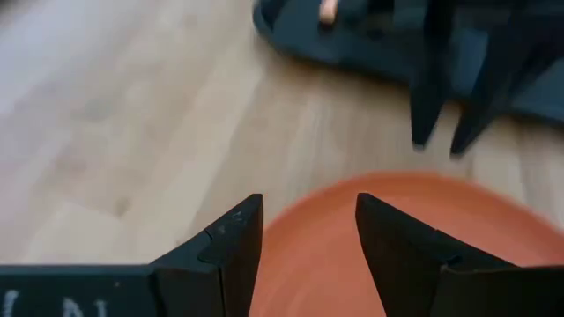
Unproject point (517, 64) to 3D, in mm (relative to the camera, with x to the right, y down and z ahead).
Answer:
(122, -50, 147)

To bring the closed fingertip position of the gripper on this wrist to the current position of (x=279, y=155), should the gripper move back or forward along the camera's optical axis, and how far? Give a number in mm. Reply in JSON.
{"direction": "forward", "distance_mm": 121}

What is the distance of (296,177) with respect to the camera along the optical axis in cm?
22.1

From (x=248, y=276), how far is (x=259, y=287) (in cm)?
10.7

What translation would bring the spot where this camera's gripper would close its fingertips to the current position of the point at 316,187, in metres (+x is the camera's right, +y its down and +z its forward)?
(0.015, 0.001, 0.107)

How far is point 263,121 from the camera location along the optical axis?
24.8cm

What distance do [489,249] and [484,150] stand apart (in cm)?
8.9

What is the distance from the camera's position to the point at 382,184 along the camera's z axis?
0.218m

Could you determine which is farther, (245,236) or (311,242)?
(311,242)

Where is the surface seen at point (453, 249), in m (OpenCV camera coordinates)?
(0.038, 0.020, 0.064)

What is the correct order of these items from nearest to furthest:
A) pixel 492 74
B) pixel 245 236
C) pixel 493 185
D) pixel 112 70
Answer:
pixel 245 236
pixel 492 74
pixel 493 185
pixel 112 70

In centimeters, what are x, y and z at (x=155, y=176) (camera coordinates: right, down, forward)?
(-9.8, 1.1, 21.6)

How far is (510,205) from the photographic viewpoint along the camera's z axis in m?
0.211

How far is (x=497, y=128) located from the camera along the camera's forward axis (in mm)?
256

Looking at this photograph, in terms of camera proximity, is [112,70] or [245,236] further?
[112,70]

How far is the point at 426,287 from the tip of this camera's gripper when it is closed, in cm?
5.2

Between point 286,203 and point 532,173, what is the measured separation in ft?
0.672

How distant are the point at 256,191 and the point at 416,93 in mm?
129

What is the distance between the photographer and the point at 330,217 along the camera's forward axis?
20.3 cm

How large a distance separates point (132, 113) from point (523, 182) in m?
0.331

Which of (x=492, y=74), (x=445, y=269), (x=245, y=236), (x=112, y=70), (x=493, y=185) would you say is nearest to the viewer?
(x=445, y=269)

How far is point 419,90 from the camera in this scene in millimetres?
183

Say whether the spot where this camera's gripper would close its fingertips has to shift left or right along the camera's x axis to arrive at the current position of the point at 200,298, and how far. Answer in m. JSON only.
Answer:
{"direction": "left", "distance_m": 0.025}

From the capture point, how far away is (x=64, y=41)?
289mm

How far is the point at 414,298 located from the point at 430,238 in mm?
15

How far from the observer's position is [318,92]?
26.8 centimetres
